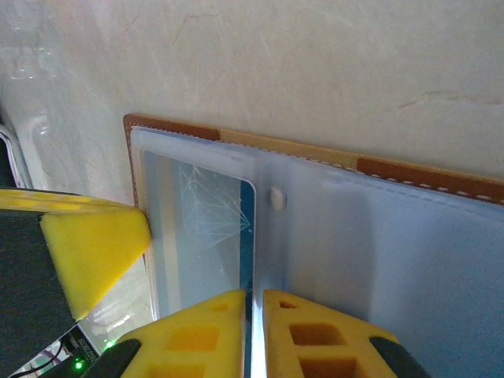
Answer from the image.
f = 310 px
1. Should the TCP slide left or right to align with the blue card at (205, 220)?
left
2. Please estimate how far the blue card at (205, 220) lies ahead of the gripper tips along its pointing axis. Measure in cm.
2.3
